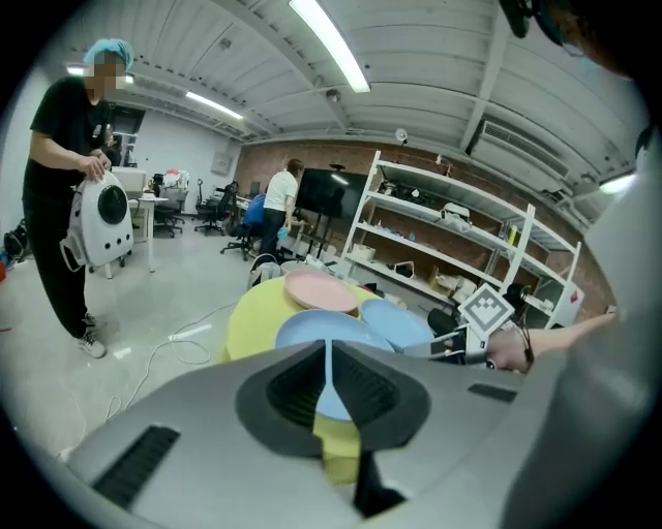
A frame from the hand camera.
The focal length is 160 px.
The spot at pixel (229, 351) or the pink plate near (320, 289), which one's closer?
the spot at pixel (229, 351)
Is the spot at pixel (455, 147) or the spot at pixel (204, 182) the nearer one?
the spot at pixel (455, 147)
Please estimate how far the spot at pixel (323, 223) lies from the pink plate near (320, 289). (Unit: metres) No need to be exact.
approx. 2.4 metres
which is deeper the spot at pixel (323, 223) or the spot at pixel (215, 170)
the spot at pixel (215, 170)
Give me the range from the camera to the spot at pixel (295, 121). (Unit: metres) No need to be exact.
approx. 2.7 metres
